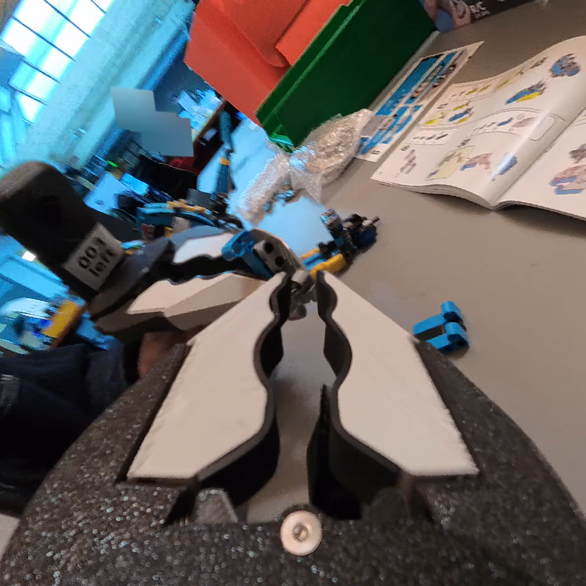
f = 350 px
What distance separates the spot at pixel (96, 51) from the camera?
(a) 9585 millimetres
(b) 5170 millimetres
(b) 5170 millimetres
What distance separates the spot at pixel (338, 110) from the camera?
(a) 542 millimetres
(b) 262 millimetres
(a) 542 millimetres
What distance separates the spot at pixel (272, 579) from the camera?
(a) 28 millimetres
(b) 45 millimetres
(b) 45 millimetres
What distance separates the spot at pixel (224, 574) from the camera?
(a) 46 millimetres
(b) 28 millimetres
(a) 46 millimetres
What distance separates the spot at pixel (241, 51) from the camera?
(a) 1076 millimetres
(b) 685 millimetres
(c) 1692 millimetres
(b) 685 millimetres
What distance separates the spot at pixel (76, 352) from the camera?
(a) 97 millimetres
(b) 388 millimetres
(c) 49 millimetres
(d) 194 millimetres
(b) 388 millimetres
